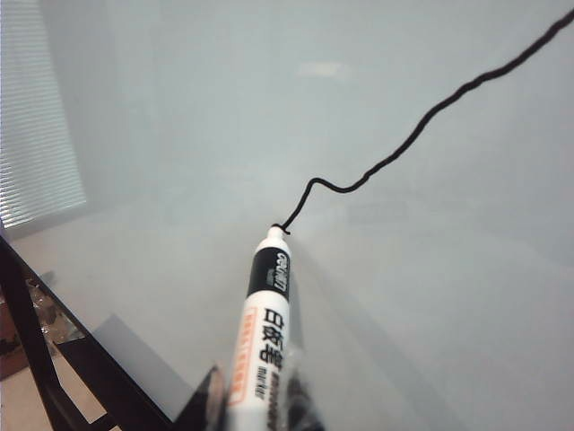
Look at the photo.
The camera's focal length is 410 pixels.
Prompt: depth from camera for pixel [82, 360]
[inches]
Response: 19.1

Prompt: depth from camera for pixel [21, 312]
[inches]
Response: 32.3

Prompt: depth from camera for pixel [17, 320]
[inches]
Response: 32.3

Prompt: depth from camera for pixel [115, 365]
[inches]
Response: 18.7

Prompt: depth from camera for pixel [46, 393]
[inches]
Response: 36.0

